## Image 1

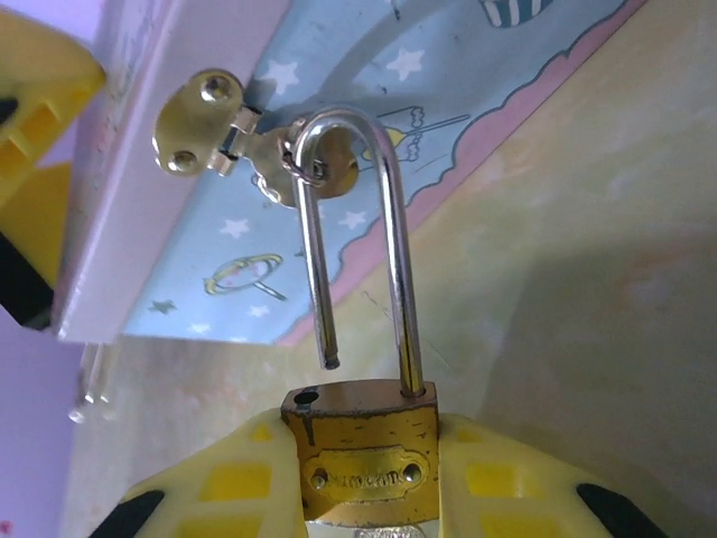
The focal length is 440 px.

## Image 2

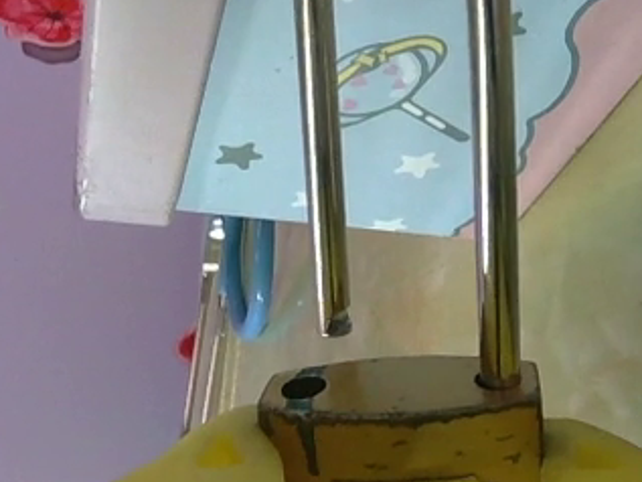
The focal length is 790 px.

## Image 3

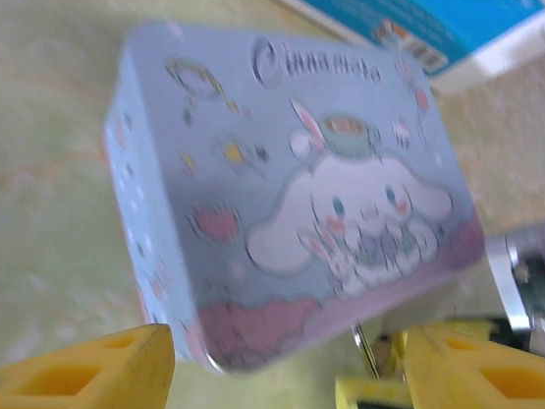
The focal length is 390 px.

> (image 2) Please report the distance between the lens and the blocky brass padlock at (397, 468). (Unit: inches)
3.1 in
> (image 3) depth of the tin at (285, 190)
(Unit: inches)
6.0 in
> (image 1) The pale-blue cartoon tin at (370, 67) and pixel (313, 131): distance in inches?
0.7 in
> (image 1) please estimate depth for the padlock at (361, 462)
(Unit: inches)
2.9 in
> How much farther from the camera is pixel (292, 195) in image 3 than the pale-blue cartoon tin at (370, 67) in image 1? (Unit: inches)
2.9 in
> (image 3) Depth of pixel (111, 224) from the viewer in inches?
7.4 in
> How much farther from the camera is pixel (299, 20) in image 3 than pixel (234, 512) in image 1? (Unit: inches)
9.5 in
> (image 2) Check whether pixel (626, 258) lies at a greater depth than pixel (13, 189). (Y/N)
N
